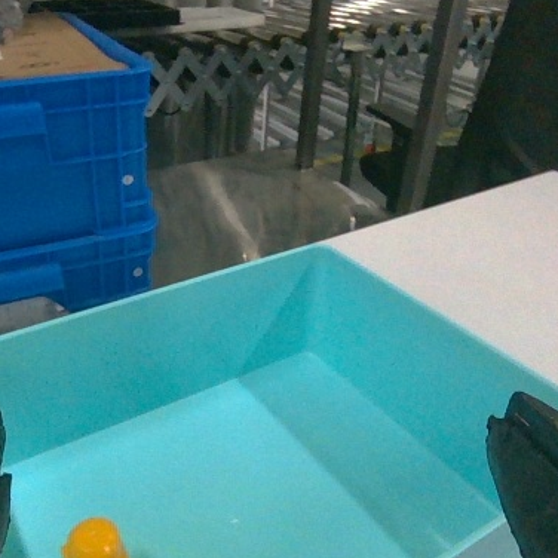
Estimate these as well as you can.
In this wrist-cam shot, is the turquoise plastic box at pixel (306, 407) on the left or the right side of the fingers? right
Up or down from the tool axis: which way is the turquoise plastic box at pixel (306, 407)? down
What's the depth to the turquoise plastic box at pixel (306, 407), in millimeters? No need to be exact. 455 mm
